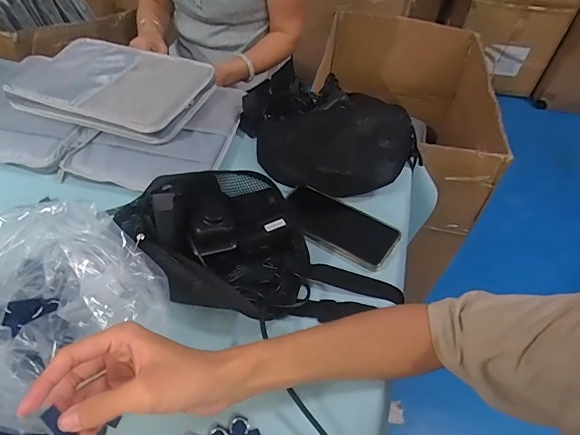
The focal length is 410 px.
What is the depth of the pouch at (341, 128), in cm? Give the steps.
Edge pixels: (255, 86), (421, 164)
Real size ~ 27.9 cm
Size in pixels = sqrt((421 - 255)**2 + (164 - 86)**2) = 183 px
Distance = focal length * real size / size in pixels = 410 * 27.9 / 183 = 62.5 cm
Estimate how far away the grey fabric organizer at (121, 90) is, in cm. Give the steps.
Edge pixels: (23, 69), (200, 108)
Real size ~ 32.6 cm
Size in pixels = sqrt((200 - 23)**2 + (108 - 69)**2) = 181 px
Distance = focal length * real size / size in pixels = 410 * 32.6 / 181 = 73.8 cm
